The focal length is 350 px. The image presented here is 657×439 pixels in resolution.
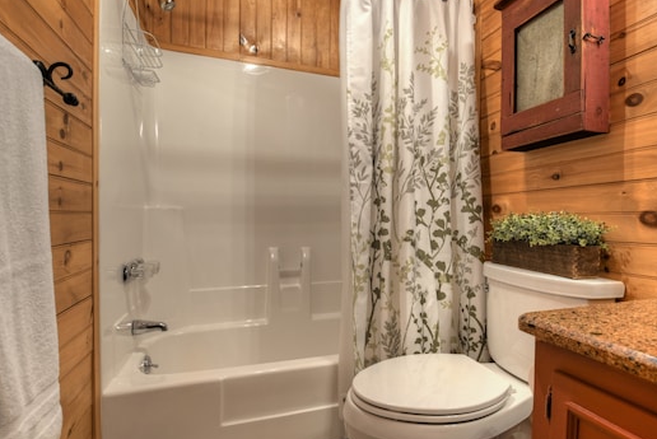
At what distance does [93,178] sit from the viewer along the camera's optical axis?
4.30ft

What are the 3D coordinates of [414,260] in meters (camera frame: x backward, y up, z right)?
(-1.41, -0.17, 0.36)

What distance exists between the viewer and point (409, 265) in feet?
4.56

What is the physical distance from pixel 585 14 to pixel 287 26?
1731 mm

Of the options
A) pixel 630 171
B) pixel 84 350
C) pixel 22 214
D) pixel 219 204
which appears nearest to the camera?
pixel 22 214

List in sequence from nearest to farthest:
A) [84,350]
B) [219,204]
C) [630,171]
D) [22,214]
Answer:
[22,214] → [630,171] → [84,350] → [219,204]

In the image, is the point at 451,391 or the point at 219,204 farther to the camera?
the point at 219,204

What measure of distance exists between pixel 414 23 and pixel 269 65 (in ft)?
3.41

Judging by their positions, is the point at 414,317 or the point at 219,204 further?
the point at 219,204

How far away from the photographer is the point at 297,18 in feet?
7.37

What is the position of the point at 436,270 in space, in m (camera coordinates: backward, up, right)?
(-1.43, -0.21, 0.45)

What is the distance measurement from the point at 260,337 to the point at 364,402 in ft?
4.14

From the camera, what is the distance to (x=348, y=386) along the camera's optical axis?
1465 mm

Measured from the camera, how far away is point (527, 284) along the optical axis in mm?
1070

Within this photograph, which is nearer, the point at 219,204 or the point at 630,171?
the point at 630,171

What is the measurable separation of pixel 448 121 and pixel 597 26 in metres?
0.57

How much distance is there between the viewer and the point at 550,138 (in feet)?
3.58

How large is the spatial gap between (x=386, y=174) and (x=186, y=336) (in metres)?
1.44

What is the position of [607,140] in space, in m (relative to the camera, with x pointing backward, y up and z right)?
(-1.01, 0.24, 0.86)

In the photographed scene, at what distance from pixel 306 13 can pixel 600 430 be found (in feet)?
8.11

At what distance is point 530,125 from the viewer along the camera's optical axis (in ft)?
3.85

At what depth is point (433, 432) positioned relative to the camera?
906 millimetres

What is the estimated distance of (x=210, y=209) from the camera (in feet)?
7.03
